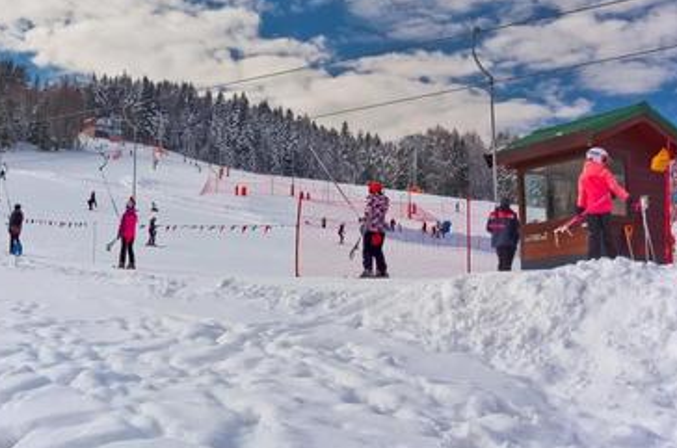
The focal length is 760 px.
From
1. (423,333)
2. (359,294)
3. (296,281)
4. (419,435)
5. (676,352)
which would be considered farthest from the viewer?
(296,281)

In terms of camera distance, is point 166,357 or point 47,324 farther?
point 47,324

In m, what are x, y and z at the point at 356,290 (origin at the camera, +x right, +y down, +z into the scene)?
(0.22, 0.87, 10.16)

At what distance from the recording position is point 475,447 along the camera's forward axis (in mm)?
4586

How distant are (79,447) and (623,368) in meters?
4.20

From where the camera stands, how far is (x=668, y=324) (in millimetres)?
6711

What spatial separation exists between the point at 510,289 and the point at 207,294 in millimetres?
4727

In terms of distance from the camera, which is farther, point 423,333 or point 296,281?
point 296,281

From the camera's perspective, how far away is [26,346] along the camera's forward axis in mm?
6984

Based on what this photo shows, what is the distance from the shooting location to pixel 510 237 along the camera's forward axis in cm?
1470

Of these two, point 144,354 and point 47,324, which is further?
point 47,324

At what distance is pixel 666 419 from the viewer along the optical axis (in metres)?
5.26

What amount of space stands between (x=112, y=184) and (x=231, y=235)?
87.3ft

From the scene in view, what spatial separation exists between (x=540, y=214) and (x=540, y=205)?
0.62m

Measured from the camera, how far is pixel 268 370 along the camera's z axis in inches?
243

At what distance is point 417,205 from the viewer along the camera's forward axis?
167 ft

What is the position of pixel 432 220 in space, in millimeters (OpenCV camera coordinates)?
(5162, -251, 42846)

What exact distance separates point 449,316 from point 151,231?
828 inches

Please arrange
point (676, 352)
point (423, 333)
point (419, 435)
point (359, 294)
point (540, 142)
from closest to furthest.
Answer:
1. point (419, 435)
2. point (676, 352)
3. point (423, 333)
4. point (359, 294)
5. point (540, 142)

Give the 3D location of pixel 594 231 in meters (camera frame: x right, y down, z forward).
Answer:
(3.42, 0.08, 10.50)

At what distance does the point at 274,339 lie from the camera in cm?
749

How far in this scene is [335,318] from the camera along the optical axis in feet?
28.8

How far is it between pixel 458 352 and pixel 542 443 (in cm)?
245
